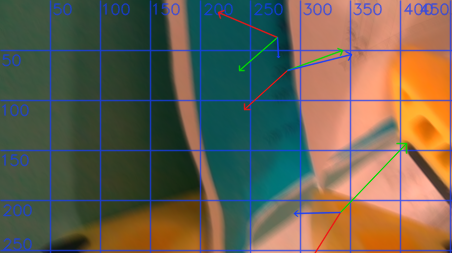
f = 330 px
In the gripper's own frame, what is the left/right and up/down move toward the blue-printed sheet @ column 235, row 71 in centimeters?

0.8 centimeters to the left, 4.2 centimeters up

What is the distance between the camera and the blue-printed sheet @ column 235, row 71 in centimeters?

7.6 centimeters

